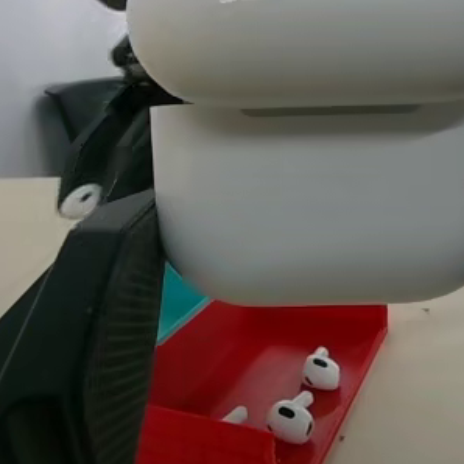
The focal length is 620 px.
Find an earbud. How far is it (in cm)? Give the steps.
Location: (290, 421)
Edges: (268, 417), (312, 417)
Apparent size = 312 - 268 = 44 px
True size: about 1.9 cm
Depth = focal length * true size / apparent size = 620 * 1.9 / 44 = 26.8 cm
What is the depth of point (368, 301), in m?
0.09
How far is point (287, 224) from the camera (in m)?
0.09
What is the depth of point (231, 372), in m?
0.33
